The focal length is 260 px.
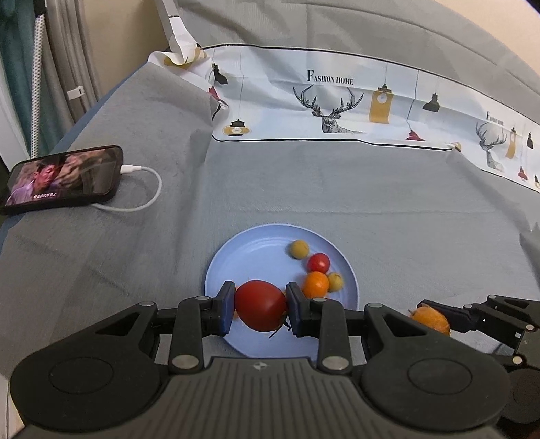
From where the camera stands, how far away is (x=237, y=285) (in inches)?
12.41

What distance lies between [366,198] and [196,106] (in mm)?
343

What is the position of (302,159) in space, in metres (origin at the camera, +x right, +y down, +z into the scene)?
(0.065, -0.122, 0.505)

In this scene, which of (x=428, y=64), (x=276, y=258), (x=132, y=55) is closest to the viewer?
(x=276, y=258)

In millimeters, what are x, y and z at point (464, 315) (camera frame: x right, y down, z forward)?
(148, 71, 141)

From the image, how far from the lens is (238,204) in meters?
0.414

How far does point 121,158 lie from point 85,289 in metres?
0.137

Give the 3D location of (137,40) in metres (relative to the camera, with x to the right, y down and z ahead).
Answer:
(-0.425, -0.590, 0.596)

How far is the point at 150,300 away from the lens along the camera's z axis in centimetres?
23.1

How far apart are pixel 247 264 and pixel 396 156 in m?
0.441

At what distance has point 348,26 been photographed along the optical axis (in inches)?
18.13

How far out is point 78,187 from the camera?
0.630ft

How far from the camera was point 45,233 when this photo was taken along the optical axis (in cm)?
16.3

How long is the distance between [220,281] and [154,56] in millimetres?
402

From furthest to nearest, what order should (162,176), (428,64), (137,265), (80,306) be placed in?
(428,64) > (162,176) > (137,265) > (80,306)

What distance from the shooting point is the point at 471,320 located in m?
0.134

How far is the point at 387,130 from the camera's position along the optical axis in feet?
1.979

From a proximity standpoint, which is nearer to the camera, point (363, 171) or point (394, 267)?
point (394, 267)

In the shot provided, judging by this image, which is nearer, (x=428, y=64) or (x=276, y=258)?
(x=276, y=258)

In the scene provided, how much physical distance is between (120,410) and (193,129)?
0.396 m

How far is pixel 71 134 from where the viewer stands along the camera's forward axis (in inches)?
10.13

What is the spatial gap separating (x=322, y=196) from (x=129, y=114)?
33.9 cm
